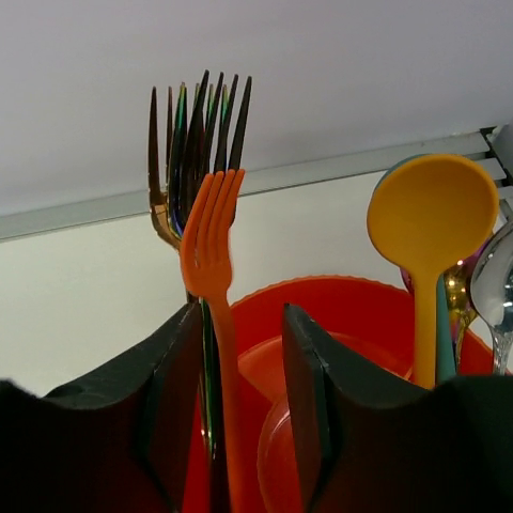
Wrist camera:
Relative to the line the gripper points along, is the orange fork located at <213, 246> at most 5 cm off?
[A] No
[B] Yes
B
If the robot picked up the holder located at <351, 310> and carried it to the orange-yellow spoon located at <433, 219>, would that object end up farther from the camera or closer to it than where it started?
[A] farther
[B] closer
B
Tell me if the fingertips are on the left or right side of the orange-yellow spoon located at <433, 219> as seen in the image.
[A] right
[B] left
B
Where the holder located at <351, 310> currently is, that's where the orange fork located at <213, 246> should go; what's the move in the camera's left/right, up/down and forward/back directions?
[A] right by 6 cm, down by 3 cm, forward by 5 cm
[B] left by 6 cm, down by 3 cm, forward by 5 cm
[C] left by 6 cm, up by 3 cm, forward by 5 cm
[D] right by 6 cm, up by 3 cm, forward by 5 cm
A
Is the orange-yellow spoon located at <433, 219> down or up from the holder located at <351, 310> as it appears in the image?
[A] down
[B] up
B
